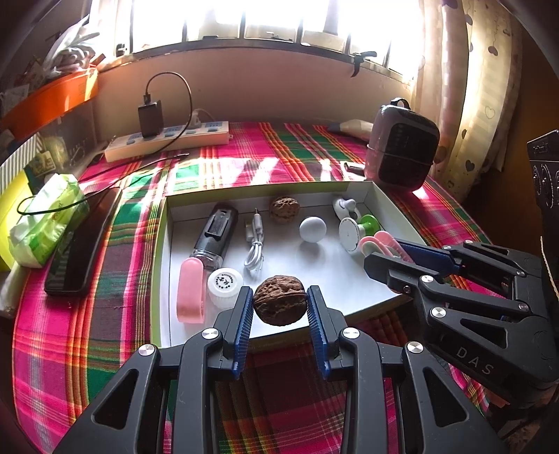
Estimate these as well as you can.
### Suppose a sound pulse were emitted from the camera. Which would it hit later, the white ball or the walnut?
A) the white ball
B) the walnut
A

### To grab the power strip, should the gripper move toward the right or left side of the image?
A) right
B) left
B

### If the hand sits mid-frame, which side of it, left or right, has more room to spare because of the power strip?
A) left
B) right
B

### If the photo is rotated 90 degrees clockwise, which ends up farther right: the walnut or the white ball?
A) the white ball
B) the walnut
A

### If a tool must reach the white ball from the side facing the white round cap at x=224, y=282, is that right or left, from the camera's view?
A) right
B) left
B

